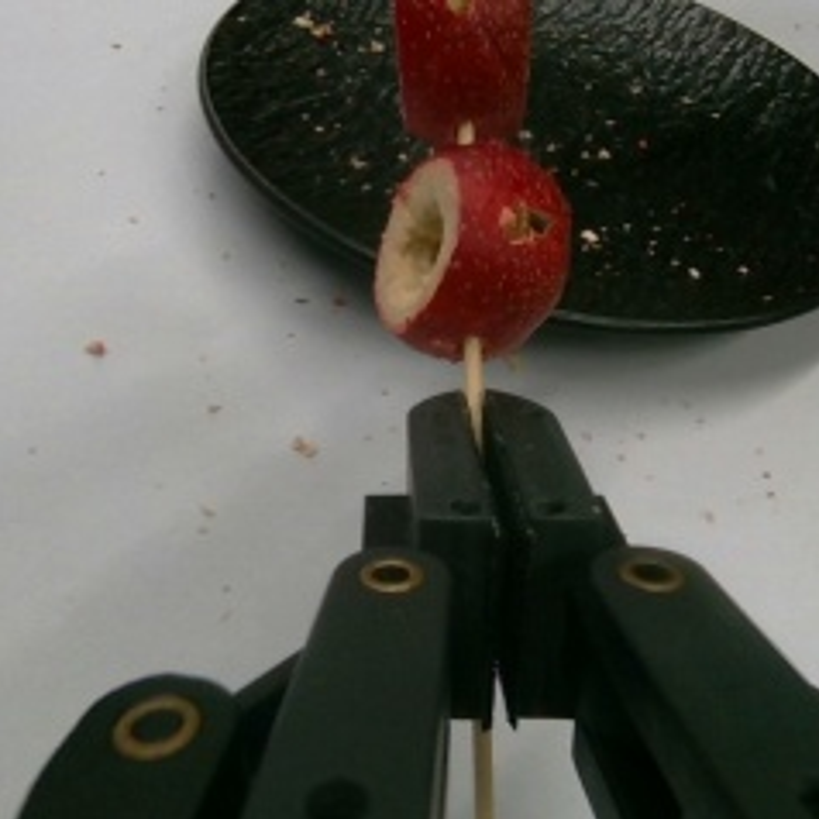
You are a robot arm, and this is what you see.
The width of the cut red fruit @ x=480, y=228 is 2.4 centimeters.
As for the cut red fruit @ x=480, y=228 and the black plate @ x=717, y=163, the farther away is the black plate.
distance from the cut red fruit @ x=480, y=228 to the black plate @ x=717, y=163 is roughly 19.0 centimeters
